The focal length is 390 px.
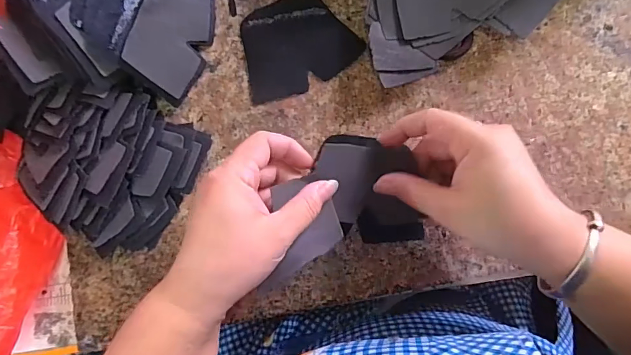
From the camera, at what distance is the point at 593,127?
0.306 meters

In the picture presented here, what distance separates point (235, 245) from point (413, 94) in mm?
190

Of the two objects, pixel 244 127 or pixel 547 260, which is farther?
pixel 244 127

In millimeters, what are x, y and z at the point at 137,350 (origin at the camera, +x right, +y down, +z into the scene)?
(-100, 98, 230)

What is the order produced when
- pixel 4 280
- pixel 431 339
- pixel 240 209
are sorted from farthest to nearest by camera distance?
pixel 4 280, pixel 240 209, pixel 431 339

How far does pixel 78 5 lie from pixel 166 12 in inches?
2.30

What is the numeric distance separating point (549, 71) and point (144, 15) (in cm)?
32.3

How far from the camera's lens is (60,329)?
0.356 m

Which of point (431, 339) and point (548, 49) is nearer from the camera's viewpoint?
point (431, 339)

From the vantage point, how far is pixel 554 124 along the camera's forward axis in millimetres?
309

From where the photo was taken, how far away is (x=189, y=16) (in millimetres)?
319

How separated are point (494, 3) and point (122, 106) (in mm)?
302

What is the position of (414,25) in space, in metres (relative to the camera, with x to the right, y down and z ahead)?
(0.078, -0.120, 0.304)

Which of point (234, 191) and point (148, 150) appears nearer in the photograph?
point (234, 191)

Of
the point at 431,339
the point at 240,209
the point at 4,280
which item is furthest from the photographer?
the point at 4,280

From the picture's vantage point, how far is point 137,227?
31.9cm

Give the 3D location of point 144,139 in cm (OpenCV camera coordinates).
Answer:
(-13.3, -3.0, 31.3)

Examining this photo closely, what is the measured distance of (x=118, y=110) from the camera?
311 mm

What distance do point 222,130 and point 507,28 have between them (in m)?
0.242

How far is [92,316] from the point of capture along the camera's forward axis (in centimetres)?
32.6

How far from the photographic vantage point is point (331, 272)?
0.313 meters

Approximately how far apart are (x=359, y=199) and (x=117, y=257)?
0.203m

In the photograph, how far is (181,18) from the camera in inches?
12.45
